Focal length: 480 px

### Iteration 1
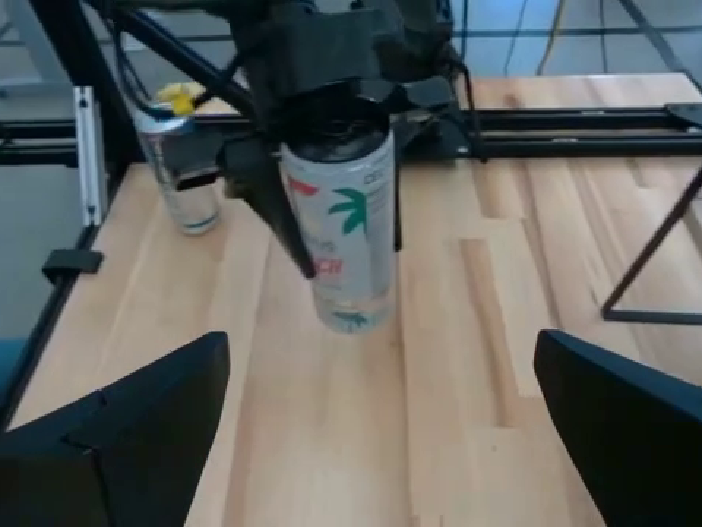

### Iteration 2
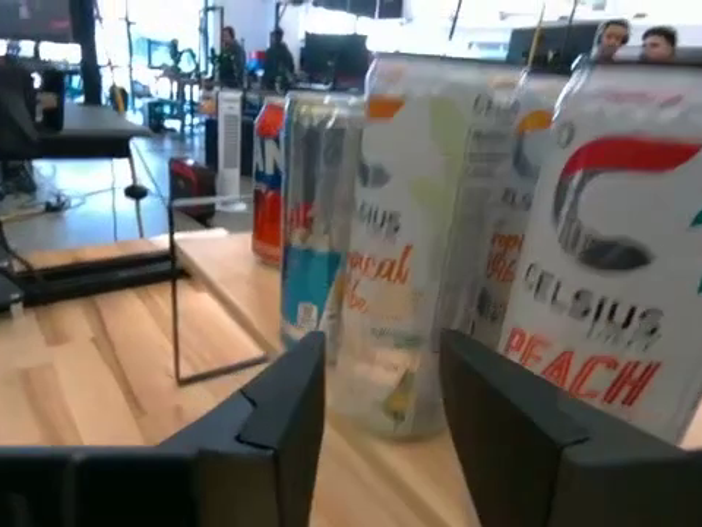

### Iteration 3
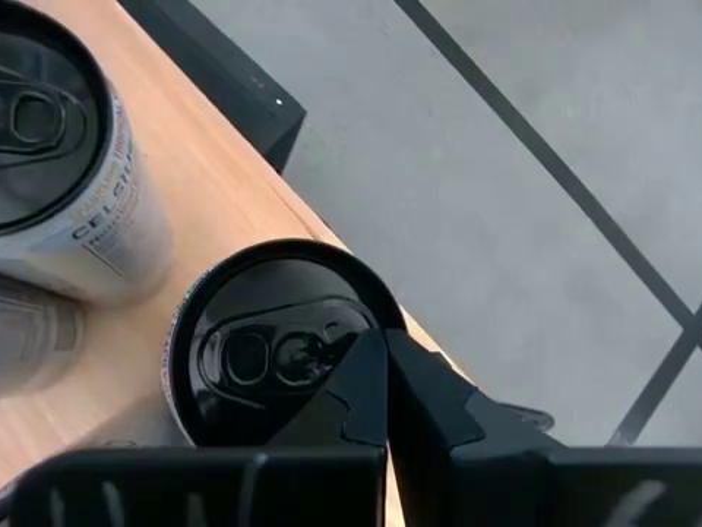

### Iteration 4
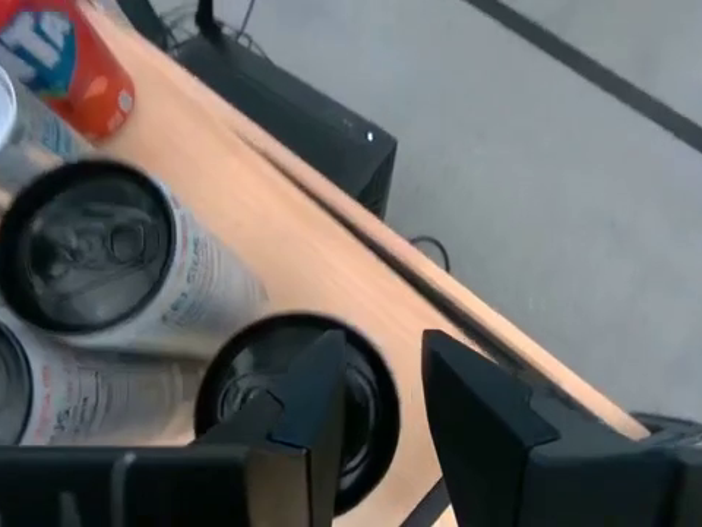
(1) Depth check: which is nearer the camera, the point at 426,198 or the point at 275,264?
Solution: The point at 275,264.
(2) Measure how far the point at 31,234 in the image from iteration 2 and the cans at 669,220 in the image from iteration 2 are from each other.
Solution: ~342.7cm.
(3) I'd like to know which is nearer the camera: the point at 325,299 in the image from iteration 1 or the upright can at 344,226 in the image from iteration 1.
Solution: The upright can at 344,226 in the image from iteration 1.
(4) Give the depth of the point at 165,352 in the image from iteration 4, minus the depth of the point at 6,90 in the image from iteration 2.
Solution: -16.7cm.
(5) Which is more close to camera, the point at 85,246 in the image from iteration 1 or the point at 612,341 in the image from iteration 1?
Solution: The point at 612,341 in the image from iteration 1.
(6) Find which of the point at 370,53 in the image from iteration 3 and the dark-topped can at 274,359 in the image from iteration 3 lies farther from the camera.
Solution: The point at 370,53 in the image from iteration 3.
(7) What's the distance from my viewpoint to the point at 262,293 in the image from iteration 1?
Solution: ~46.6cm.
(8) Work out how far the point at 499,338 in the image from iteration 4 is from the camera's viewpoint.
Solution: ~29.7cm.
